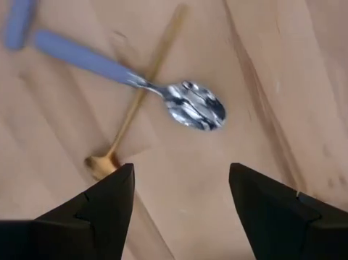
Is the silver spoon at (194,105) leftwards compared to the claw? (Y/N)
N
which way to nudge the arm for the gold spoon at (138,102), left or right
left
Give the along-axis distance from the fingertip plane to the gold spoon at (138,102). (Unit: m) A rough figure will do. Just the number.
0.10
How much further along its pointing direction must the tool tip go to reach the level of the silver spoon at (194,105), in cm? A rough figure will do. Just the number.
9
